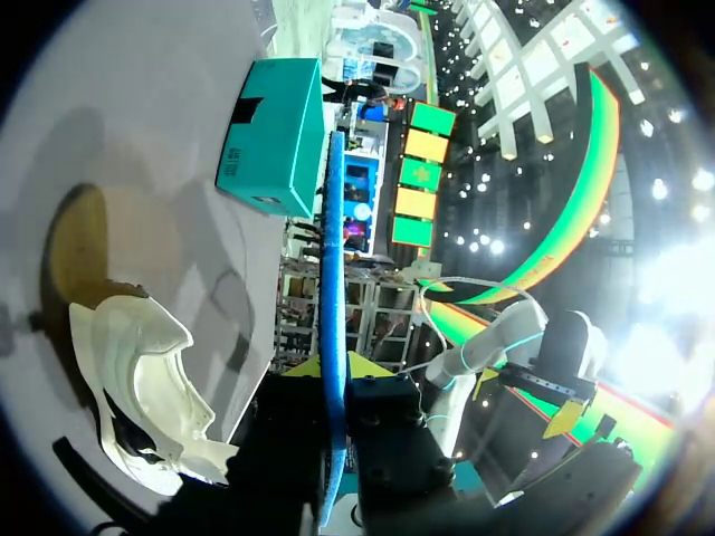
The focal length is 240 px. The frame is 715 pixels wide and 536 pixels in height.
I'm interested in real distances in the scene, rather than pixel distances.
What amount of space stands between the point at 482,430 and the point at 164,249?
21.028ft

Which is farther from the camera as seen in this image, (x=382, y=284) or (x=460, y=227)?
(x=460, y=227)

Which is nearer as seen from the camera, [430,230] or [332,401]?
[332,401]

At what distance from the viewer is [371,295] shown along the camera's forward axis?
2421mm

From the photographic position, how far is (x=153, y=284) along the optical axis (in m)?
0.223

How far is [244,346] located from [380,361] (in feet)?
7.070

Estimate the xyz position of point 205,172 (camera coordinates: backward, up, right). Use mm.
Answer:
(-308, 153, -233)

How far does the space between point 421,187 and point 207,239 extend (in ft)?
23.042

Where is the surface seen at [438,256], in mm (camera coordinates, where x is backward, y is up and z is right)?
(-7049, 347, 2777)

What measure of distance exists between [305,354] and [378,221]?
512.9 cm

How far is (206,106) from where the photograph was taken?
9.67 inches

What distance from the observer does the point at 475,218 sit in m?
5.638

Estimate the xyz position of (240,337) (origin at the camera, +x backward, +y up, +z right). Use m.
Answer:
(-0.575, -0.191, -0.296)

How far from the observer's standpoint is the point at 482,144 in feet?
16.397

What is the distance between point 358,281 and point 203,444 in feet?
7.508

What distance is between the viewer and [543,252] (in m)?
3.465

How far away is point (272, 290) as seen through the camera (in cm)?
89.0

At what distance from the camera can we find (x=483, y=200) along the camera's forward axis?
5302 millimetres

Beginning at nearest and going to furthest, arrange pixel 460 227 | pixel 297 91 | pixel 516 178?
pixel 297 91 < pixel 516 178 < pixel 460 227

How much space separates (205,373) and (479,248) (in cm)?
631.6

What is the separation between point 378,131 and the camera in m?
6.192

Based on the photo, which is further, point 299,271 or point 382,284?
point 299,271

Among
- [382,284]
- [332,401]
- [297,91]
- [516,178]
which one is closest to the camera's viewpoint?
[332,401]
